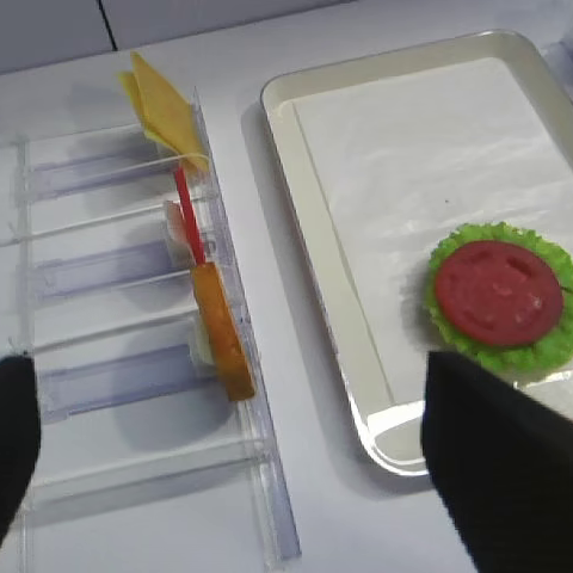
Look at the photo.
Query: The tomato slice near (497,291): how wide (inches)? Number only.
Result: 3.3
